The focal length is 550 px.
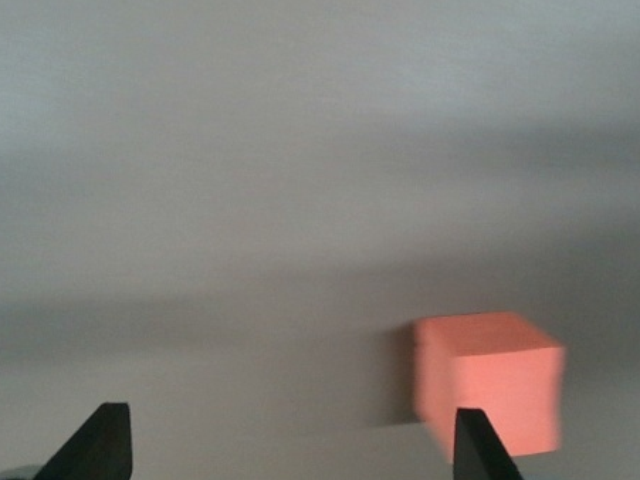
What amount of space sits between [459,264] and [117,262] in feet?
0.65

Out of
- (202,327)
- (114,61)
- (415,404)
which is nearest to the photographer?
(114,61)

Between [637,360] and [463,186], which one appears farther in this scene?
[637,360]

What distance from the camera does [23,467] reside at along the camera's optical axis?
0.32 m

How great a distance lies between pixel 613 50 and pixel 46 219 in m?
0.33

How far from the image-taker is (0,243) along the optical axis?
294 millimetres

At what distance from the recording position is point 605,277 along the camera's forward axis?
345mm

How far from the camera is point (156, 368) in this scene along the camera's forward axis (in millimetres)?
320

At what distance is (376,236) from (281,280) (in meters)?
0.06

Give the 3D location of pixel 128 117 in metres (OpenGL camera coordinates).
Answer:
(-0.101, 0.065, -0.289)

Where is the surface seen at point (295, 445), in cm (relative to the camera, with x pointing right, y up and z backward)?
(-1.5, -12.7, -34.2)

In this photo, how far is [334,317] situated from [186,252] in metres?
0.09

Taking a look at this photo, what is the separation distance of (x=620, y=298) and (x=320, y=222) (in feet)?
0.67

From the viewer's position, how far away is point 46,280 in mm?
302

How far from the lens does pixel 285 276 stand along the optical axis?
1.044 feet

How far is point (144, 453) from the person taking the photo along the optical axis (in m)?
0.33

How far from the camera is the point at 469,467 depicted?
13.7 centimetres

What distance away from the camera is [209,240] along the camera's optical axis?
0.31 meters

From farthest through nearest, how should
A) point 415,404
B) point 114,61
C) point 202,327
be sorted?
point 415,404 → point 202,327 → point 114,61

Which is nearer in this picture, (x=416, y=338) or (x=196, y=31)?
(x=196, y=31)

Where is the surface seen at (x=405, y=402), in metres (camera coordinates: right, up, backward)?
(0.053, -0.102, -0.345)

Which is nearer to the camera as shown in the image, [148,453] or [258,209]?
[258,209]

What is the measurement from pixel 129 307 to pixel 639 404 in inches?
13.26
